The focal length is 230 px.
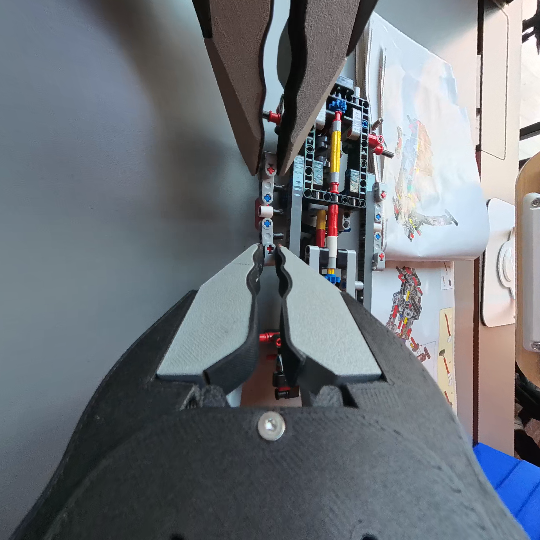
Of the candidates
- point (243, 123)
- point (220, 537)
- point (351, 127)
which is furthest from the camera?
point (351, 127)

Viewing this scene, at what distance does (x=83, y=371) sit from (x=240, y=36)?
7.83 inches

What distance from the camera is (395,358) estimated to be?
0.227 feet

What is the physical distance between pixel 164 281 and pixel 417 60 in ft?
1.32

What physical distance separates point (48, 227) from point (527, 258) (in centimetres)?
50.6

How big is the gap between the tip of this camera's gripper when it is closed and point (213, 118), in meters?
0.12

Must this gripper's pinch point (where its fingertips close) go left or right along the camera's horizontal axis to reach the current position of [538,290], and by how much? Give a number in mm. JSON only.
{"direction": "right", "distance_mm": 355}

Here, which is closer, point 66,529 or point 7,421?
point 66,529

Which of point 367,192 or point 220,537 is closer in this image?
point 220,537

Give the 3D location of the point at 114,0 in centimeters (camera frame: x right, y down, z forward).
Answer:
(-10.2, -17.6, 14.8)

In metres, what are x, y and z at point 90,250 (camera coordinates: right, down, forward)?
(-0.114, -0.013, 0.144)

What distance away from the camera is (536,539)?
0.24 m

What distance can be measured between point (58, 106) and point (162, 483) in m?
0.20

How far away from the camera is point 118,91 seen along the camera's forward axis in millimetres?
150

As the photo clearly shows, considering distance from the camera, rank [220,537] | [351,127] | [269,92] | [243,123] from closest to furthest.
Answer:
[220,537] → [243,123] → [351,127] → [269,92]

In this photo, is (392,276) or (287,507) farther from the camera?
(392,276)

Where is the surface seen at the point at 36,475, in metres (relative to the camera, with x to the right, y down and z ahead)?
(-0.138, 0.121, 0.134)

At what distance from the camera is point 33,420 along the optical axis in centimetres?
13.3

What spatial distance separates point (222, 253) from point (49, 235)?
0.11 metres

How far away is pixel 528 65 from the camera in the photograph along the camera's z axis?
1988mm

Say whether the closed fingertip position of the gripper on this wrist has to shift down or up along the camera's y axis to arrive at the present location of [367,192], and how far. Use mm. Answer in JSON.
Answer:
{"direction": "up", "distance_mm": 48}

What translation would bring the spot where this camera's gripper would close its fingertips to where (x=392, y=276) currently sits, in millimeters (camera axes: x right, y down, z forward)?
(148, 22, 120)

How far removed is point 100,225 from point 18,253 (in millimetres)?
42

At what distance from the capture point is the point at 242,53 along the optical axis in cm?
9.8

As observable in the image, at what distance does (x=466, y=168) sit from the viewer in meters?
0.31

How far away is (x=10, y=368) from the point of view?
0.421 ft

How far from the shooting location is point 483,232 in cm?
29.6
